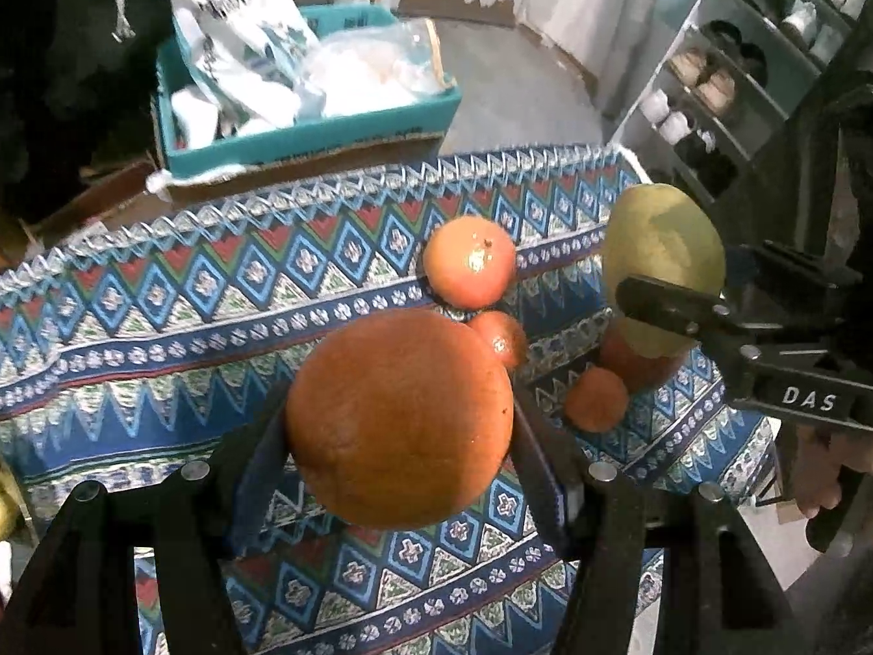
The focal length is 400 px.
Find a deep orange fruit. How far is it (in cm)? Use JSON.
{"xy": [469, 256], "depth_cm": 25.8}
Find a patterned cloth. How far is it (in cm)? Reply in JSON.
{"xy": [108, 361], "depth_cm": 19.9}
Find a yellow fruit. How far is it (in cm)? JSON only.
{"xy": [660, 235], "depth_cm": 14.0}
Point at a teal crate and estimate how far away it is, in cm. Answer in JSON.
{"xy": [432, 115], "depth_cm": 44.9}
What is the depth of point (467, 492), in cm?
8.8
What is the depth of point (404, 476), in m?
0.083
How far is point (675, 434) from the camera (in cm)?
26.9
